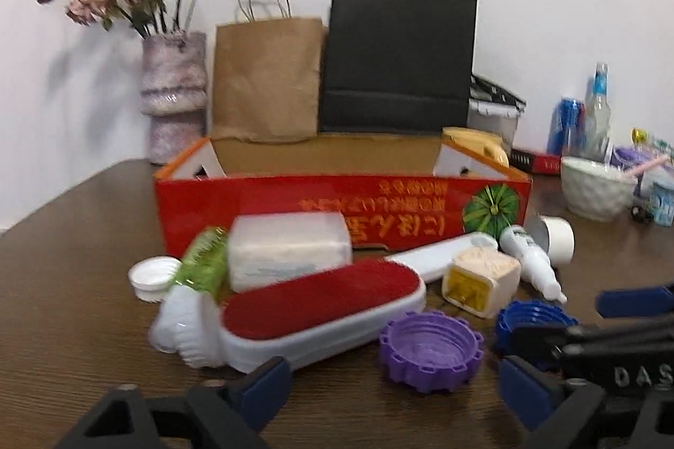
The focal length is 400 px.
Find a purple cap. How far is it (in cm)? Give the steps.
Location: (429, 352)
Edges: (380, 352), (483, 352)
Span in the image = 483 - 380 = 103 px
True span ~ 5.3 cm
Distance = focal length * true span / span in the image = 400 * 5.3 / 103 = 20.6 cm
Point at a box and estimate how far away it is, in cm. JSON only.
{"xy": [402, 193], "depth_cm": 32.6}
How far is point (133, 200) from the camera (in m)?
0.441
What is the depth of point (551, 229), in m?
0.326
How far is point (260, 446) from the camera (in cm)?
6.9
